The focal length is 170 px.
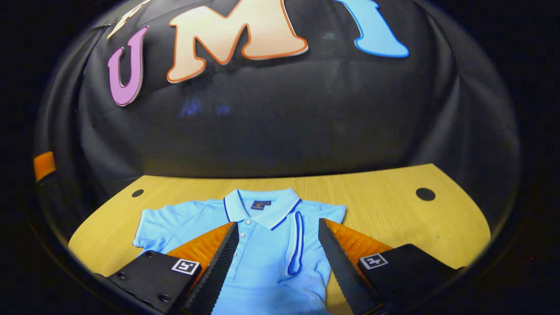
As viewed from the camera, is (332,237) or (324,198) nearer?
(332,237)

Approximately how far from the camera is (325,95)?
1.069 feet

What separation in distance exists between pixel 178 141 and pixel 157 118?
0.102 metres

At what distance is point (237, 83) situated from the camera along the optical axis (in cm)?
32.1

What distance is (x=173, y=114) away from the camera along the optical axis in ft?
1.142

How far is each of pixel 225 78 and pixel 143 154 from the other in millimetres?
410

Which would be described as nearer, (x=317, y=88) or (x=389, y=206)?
(x=389, y=206)

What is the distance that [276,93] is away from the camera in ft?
1.088

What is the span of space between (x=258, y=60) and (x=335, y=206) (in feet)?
1.246

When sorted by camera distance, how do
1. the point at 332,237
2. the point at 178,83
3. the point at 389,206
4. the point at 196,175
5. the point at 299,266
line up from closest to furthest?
the point at 332,237, the point at 299,266, the point at 389,206, the point at 178,83, the point at 196,175

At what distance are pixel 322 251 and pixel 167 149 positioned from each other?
482 mm

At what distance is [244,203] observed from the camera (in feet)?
1.115

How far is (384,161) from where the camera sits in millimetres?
391

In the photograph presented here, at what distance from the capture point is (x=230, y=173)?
436mm

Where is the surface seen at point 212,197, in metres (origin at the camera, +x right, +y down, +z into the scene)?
(-0.170, 0.114, 0.372)

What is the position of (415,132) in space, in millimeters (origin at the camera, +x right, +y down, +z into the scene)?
(395, -80, 345)

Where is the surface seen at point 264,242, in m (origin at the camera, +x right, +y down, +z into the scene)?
(-0.025, 0.155, 0.226)

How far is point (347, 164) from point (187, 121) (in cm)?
43.6

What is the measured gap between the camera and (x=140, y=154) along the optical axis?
41.3 cm

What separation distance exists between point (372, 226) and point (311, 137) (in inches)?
10.05

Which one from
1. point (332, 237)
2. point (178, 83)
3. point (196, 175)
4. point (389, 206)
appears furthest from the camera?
point (196, 175)

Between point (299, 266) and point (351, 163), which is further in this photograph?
point (351, 163)

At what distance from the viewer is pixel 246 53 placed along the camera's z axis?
11.32 inches
